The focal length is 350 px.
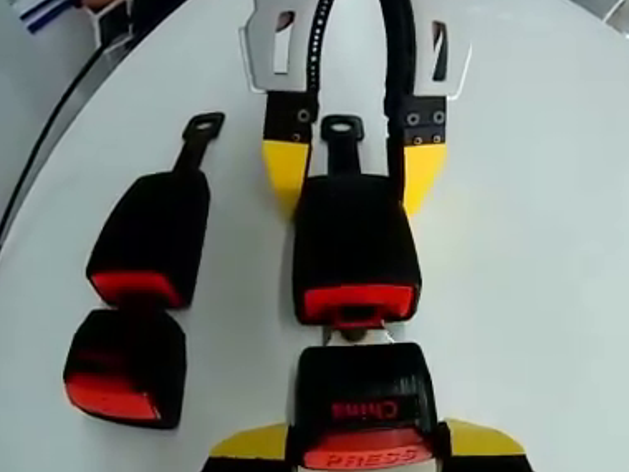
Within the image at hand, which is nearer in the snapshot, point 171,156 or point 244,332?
point 244,332

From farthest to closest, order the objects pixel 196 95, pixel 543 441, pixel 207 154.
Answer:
1. pixel 196 95
2. pixel 207 154
3. pixel 543 441

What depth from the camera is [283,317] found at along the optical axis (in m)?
0.154

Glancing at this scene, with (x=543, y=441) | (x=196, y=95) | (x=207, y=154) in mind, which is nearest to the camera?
(x=543, y=441)

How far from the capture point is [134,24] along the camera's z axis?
117.3cm

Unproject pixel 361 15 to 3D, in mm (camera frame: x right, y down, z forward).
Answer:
(52, -285, 384)

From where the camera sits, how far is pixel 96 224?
0.636 ft

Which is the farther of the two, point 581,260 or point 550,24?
point 550,24

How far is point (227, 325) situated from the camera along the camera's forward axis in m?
0.152

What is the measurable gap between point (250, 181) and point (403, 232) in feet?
0.338

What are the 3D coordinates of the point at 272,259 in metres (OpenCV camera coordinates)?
(-0.021, 0.011, 0.173)

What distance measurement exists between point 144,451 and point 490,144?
273 mm

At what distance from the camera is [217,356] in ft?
0.468

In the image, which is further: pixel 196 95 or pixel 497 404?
pixel 196 95

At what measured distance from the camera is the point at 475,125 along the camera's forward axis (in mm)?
234

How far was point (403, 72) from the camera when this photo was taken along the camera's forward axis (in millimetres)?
138

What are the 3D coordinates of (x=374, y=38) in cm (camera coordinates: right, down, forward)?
(5.8, -21.3, 33.0)

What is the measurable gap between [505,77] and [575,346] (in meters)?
0.265

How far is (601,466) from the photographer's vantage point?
0.096m

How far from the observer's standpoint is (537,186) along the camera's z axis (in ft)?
0.655

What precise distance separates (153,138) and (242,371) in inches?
7.66

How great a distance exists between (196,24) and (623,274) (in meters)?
0.551

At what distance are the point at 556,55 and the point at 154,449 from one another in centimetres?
55.3
